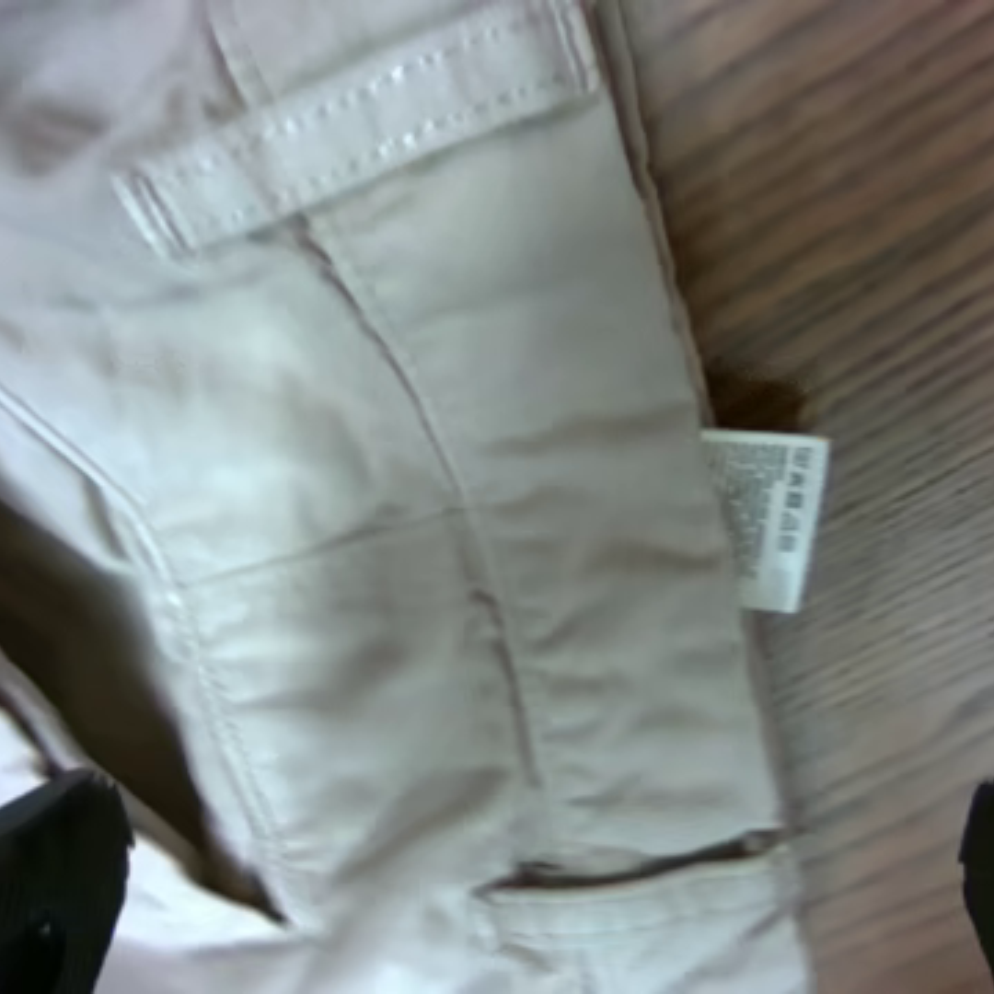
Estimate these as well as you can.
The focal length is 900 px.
- the cloth at (x=236, y=523) lateral displacement: left 6.0 centimetres
- axial distance tip to the cloth at (x=236, y=523): 8.3 centimetres
